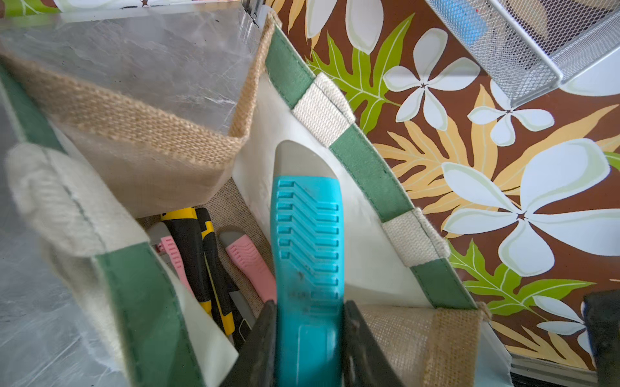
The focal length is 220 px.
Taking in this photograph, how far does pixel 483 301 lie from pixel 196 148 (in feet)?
2.240

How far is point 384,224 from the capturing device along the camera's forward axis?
16.9 cm

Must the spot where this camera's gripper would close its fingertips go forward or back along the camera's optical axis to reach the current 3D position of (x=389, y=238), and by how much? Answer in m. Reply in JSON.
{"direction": "forward", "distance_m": 0.075}

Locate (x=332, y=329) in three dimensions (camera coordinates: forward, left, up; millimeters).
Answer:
(83, -9, -50)

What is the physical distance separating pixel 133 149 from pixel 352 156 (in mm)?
135

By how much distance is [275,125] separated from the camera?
0.179 m

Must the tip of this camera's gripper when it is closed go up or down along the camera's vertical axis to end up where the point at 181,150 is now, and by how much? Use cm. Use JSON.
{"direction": "up", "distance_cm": 7.1}

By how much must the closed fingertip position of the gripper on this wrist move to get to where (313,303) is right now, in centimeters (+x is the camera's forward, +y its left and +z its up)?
(-0.9, -0.2, 0.9)

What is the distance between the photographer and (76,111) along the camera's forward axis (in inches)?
3.54

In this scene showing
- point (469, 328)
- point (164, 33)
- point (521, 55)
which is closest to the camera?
point (469, 328)

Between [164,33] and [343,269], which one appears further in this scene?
[164,33]

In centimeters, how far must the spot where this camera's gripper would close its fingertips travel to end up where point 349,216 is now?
10.3

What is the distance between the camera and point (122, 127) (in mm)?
99

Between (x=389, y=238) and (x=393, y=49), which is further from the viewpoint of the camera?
(x=393, y=49)

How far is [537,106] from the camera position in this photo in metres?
0.301

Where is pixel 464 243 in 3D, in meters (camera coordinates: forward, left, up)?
(0.478, -0.344, -0.106)

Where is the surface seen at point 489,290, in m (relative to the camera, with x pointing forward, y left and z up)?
(0.494, -0.413, -0.211)

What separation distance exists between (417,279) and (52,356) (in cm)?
33.1

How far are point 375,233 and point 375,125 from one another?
0.359 m

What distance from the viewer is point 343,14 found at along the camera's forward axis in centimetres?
40.8

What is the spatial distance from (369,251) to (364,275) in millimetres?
25

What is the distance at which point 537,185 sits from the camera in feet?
1.126

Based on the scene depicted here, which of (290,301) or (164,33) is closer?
(290,301)

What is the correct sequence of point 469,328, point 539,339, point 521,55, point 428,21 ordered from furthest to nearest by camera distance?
point 539,339
point 428,21
point 521,55
point 469,328

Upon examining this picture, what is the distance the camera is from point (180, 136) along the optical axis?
10.5 cm

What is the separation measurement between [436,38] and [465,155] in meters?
0.190

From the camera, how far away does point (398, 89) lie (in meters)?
0.408
